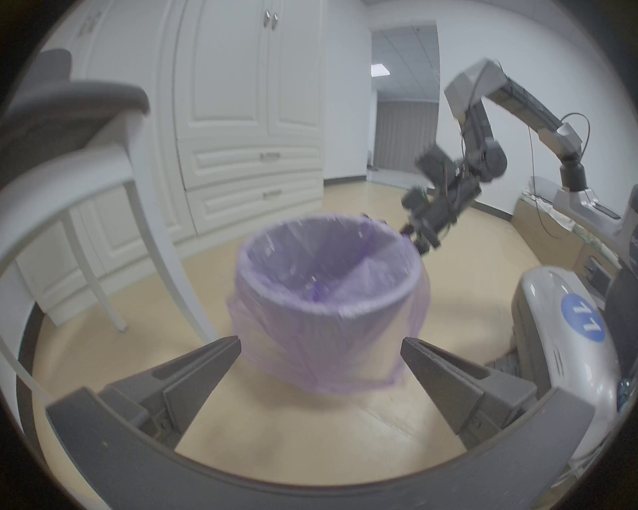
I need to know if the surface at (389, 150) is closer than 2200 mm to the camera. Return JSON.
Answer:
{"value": false}
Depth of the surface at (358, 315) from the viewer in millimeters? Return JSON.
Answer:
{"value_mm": 128}
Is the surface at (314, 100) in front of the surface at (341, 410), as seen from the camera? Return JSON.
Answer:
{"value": false}
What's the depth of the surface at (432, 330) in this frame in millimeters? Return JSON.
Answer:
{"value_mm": 359}
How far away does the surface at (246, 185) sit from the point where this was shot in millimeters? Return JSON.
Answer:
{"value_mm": 704}
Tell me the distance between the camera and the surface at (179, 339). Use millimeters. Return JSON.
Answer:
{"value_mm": 320}
